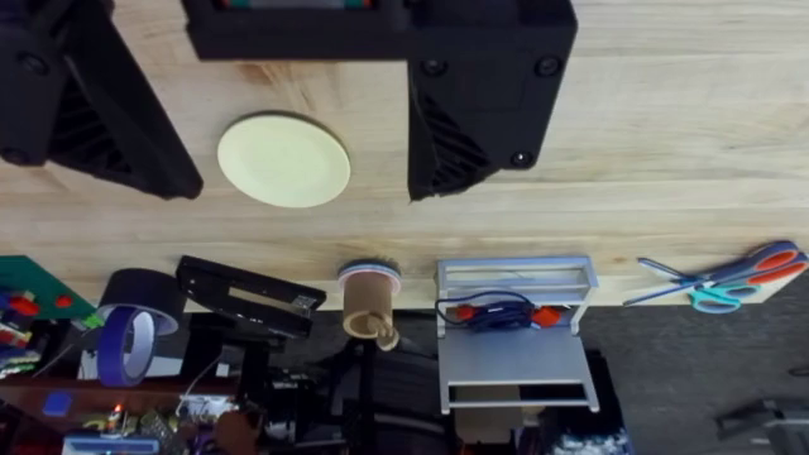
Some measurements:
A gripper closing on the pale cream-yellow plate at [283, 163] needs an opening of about 116mm.
